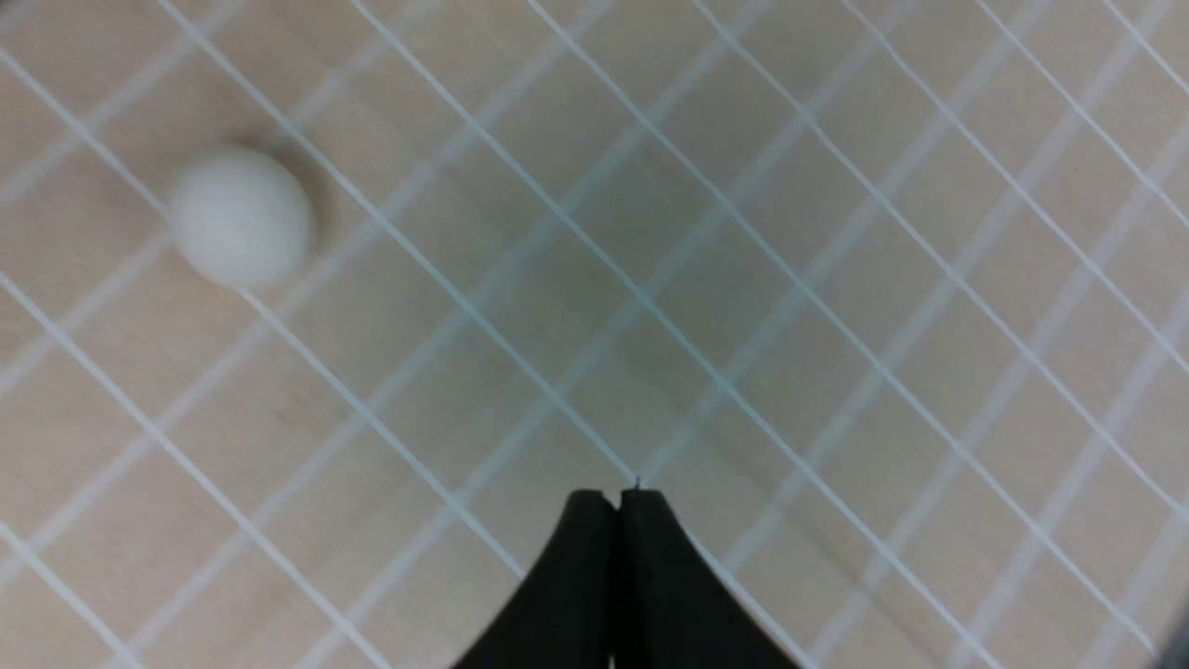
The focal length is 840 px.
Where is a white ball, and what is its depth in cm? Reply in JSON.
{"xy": [241, 212], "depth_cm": 24.0}
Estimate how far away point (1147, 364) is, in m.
0.34
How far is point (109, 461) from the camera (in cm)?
25.3
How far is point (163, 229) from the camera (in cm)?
26.7
